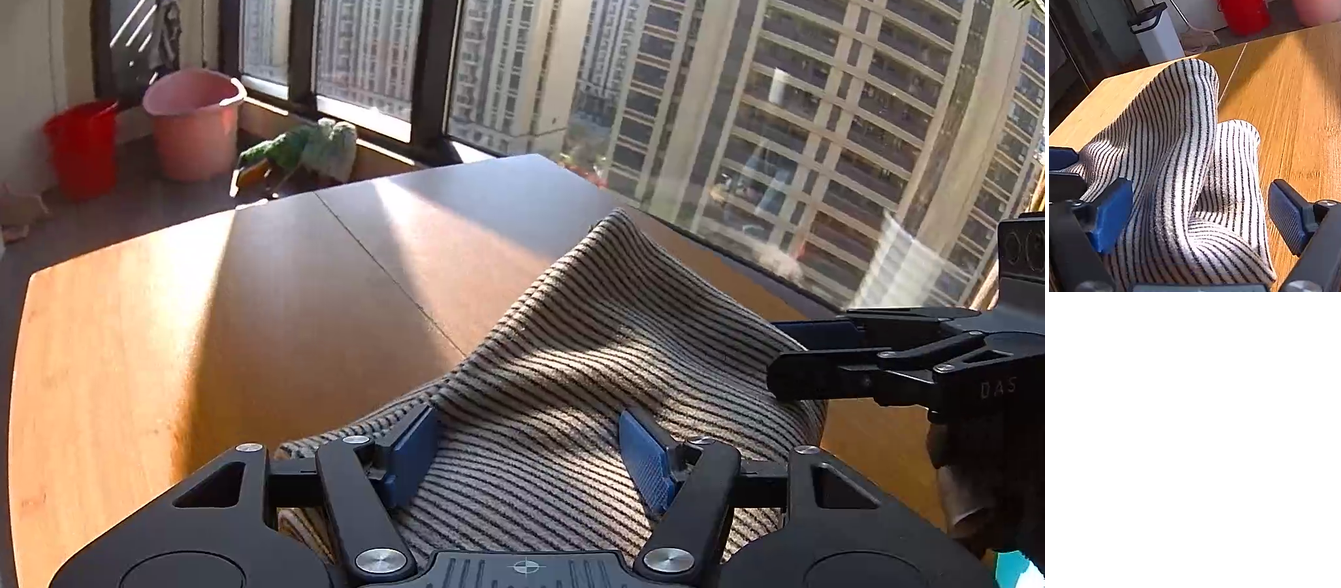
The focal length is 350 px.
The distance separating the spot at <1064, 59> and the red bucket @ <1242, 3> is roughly 128 centimeters.
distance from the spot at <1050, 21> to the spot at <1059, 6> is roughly 8 centimeters
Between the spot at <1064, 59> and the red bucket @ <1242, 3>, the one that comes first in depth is the red bucket @ <1242, 3>.
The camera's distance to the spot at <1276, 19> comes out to 209 centimeters.
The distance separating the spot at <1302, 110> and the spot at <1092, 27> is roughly 209 centimeters.
